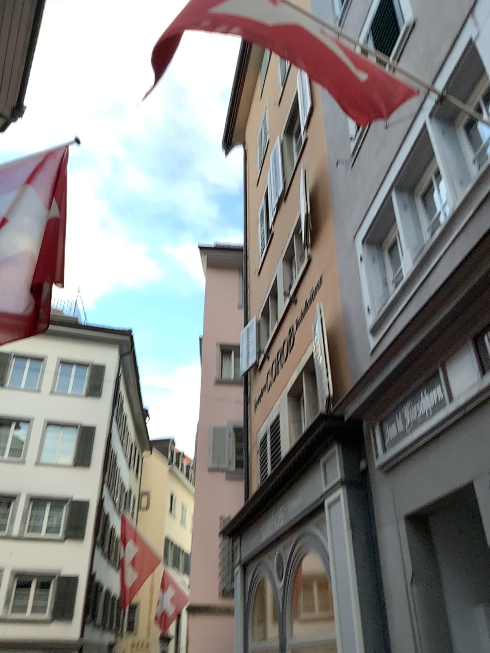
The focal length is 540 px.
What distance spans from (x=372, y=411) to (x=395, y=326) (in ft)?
3.07

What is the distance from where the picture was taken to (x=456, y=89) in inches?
167

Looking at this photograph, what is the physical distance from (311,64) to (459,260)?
5.84 feet

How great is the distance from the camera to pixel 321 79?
6.86 ft

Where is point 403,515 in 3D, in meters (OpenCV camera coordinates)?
(1.27, 1.56, 4.34)

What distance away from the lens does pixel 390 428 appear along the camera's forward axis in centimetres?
458

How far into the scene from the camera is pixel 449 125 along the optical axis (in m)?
4.25

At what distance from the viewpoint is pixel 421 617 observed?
13.2ft

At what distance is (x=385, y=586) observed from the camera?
14.4 feet

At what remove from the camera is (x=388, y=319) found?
4.66 m

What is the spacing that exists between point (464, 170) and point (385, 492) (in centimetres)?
265

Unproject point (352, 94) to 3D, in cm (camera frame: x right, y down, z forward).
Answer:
(43, -89, 213)

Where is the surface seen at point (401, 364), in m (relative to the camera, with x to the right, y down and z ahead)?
(1.24, 0.36, 4.32)

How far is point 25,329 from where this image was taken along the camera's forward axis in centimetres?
339

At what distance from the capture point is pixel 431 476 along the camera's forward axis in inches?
159
